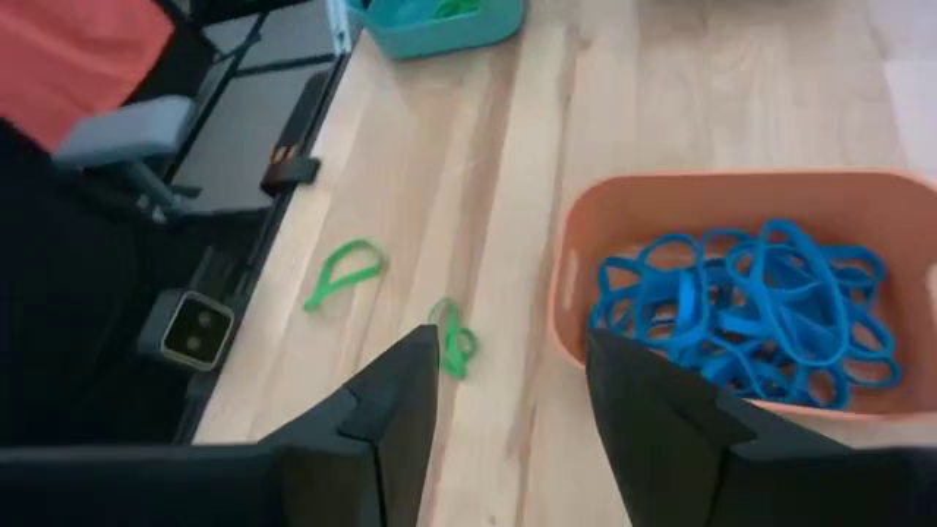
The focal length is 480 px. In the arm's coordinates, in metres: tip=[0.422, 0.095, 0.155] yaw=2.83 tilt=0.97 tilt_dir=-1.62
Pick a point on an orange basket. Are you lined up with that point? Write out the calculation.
Orange basket: pixel (864, 207)
Spot straight below the gripper: (603, 464)
Offset right in the picture ≈ 0.131 m
Offset up in the picture ≈ 0.089 m
Picture right, in the arm's axes = (cos(yaw), sin(yaw)) = (cos(2.83), sin(2.83)) = (-0.952, 0.307)
Picture up, in the arm's axes = (-sin(yaw), cos(yaw)) = (-0.307, -0.952)
Move = offset right × picture right + offset up × picture up = 0.131 × (-0.952, 0.307) + 0.089 × (-0.307, -0.952) = (-0.152, -0.045) m
New position = tip + move = (0.422, 0.095) + (-0.152, -0.045) = (0.270, 0.050) m
Length of the move = √((-0.152)² + (-0.045)²) = 0.159 m
Lined up (within 0.02 m)? 0.159 ≥ 0.02, so no
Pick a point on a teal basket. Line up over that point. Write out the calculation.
Teal basket: pixel (417, 28)
Spot straight below the gripper: (603, 464)
Offset right in the picture ≈ -0.099 m
Offset up in the picture ≈ 0.344 m
Picture right, in the arm's axes = (cos(yaw), sin(yaw)) = (cos(2.83), sin(2.83)) = (-0.952, 0.307)
Picture up, in the arm's axes = (-sin(yaw), cos(yaw)) = (-0.307, -0.952)
Move = offset right × picture right + offset up × picture up = -0.099 × (-0.952, 0.307) + 0.344 × (-0.307, -0.952) = (-0.011, -0.358) m
New position = tip + move = (0.422, 0.095) + (-0.011, -0.358) = (0.411, -0.263) m
Length of the move = √((-0.011)² + (-0.358)²) = 0.358 m
Lined up before moving (within 0.02 m)? 0.358 ≥ 0.02, so no
